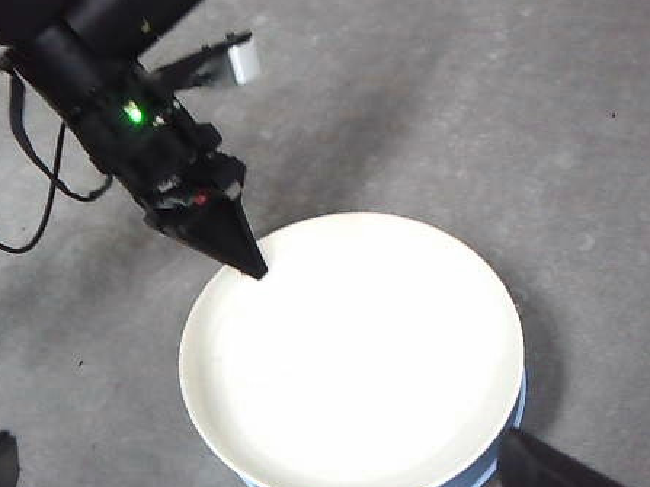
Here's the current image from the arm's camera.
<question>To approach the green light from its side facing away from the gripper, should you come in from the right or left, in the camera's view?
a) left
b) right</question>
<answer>a</answer>
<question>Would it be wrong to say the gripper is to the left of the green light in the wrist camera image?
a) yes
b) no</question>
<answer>a</answer>
